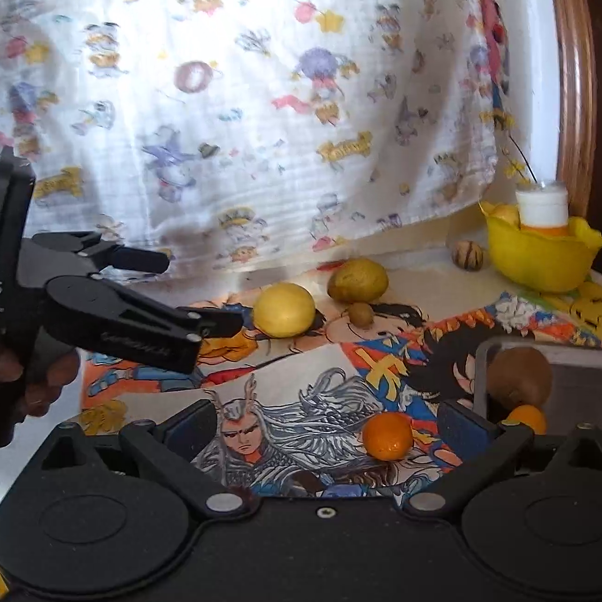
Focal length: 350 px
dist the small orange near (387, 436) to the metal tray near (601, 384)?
23.2 cm or so.
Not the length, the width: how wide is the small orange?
Looks like 3.4 cm.
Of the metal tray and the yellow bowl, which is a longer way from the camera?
The yellow bowl, by depth.
